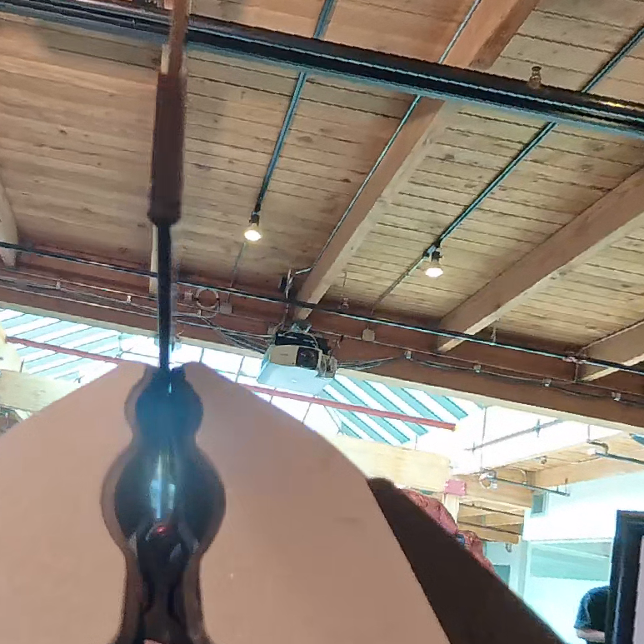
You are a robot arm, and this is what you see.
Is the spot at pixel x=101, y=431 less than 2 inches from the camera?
No.
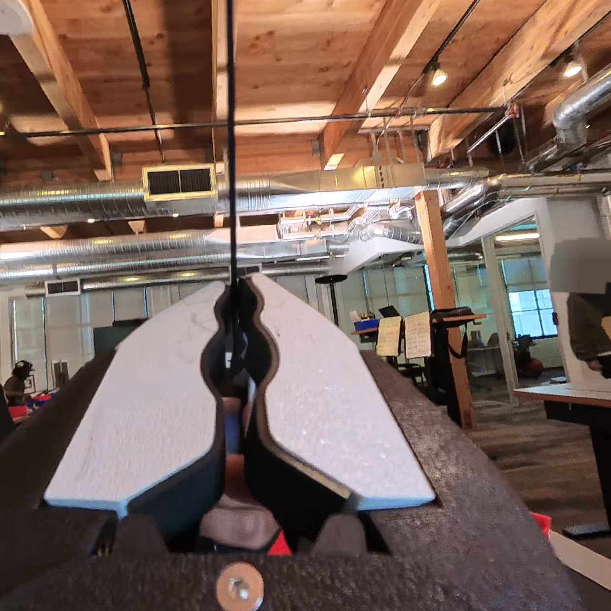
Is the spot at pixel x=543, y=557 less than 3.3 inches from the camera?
Yes.
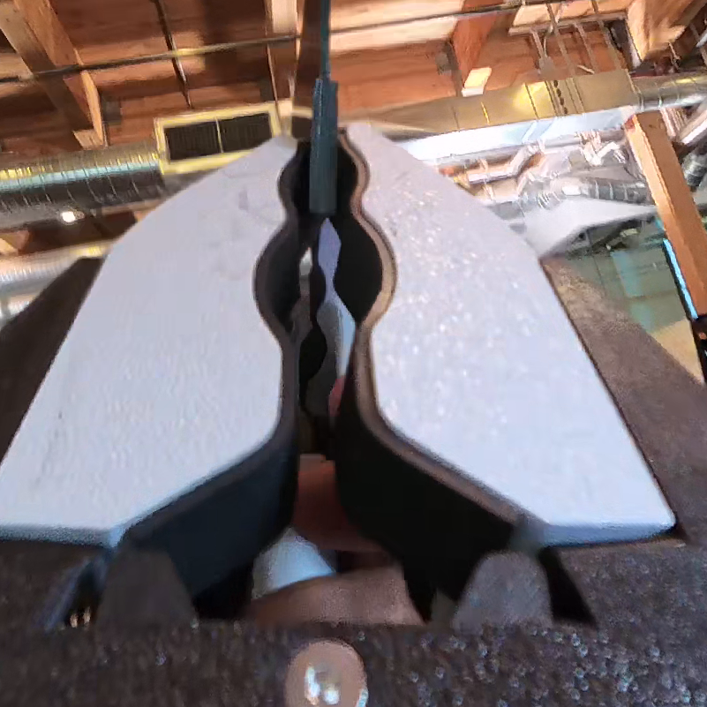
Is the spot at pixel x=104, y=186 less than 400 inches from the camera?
Yes.
